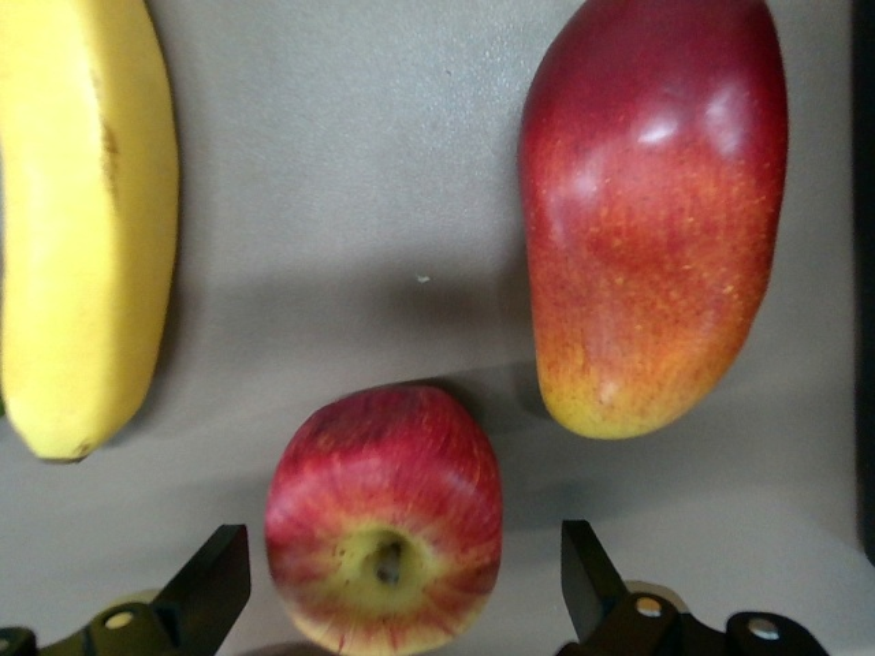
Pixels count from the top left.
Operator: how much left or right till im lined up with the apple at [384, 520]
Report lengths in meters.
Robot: left: 0.004 meters
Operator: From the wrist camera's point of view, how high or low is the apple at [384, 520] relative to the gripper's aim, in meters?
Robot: up: 0.020 meters
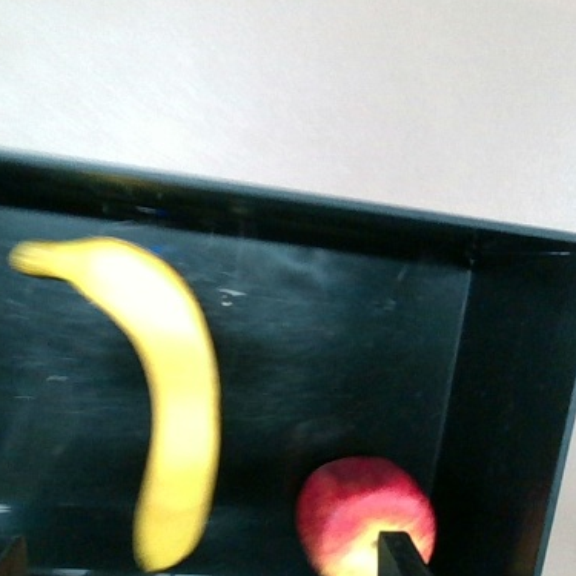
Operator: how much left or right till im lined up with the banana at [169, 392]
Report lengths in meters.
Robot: left: 0.027 meters
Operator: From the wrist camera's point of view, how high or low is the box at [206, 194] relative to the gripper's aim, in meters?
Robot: up: 0.108 meters
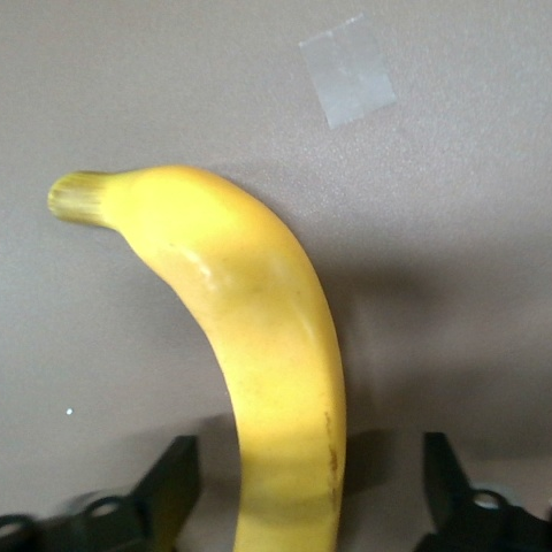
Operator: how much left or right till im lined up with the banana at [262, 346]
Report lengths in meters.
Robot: left: 0.011 meters
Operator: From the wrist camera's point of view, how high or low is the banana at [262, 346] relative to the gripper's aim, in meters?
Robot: up: 0.047 meters
